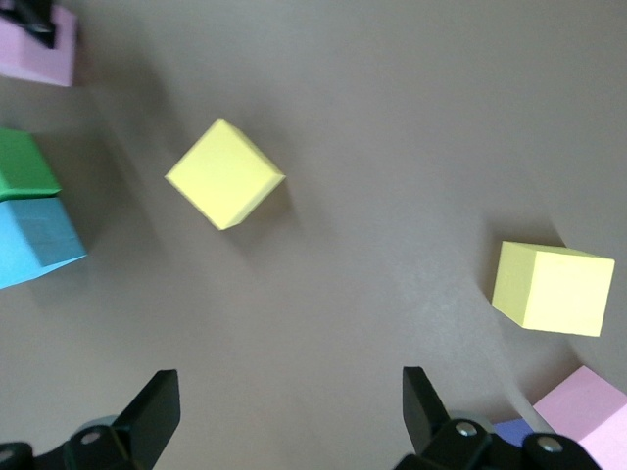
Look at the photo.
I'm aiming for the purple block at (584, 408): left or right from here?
Right!
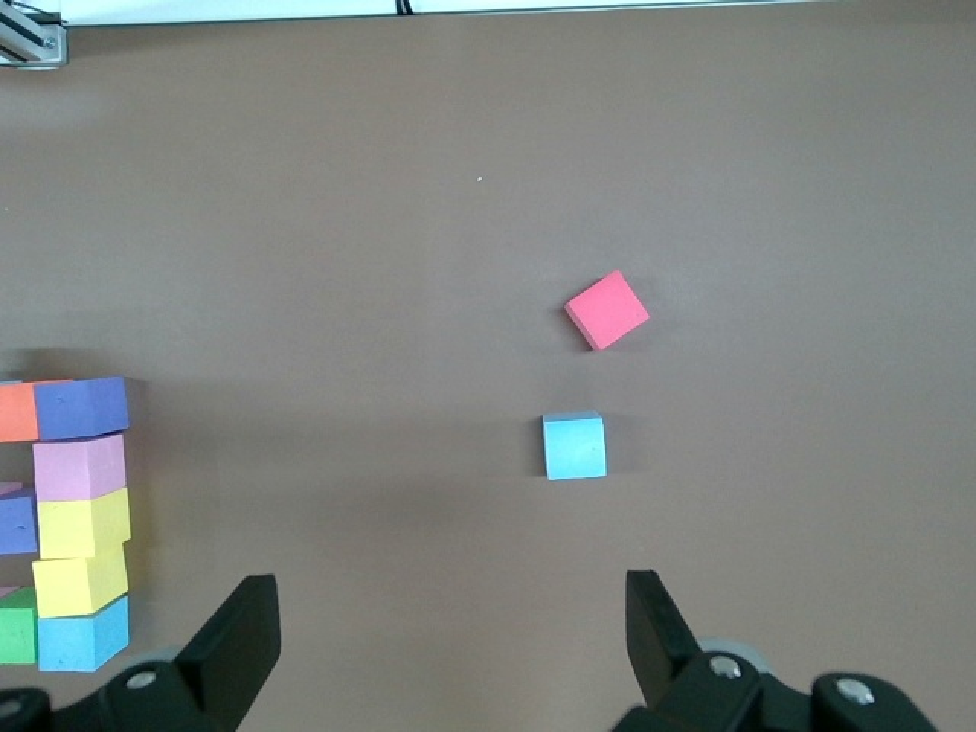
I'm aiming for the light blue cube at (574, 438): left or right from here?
Right!
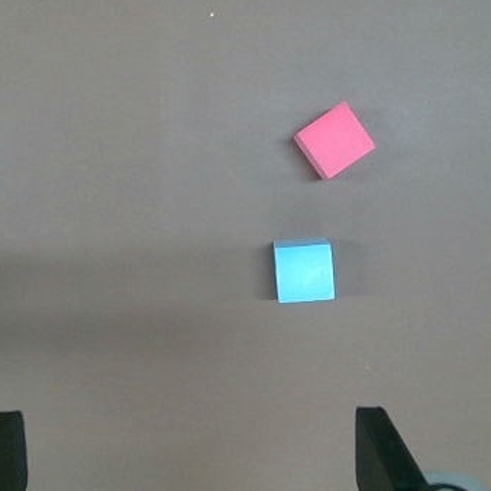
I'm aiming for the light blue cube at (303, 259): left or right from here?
Right!
